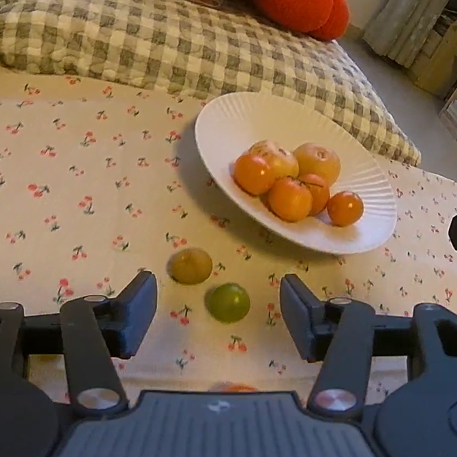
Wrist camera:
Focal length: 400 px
To bring the white ribbed plate at <371, 239> to the green fruit at <228, 302>, should the robot move it toward the left or the right side of the image?
A: right
B: left
B
Is the green fruit at <228, 302> wider than a width of 1 cm?
A: Yes
B: No
A
Toward the white ribbed plate at <371, 239>: must the yellow-brown fruit at <190, 264> shift left or right in the frame?
A: left
B: right
B
Do you think the yellow-brown fruit at <190, 264> is narrow enough for the gripper fingers if they open to 5 cm?
A: Yes
B: No
A
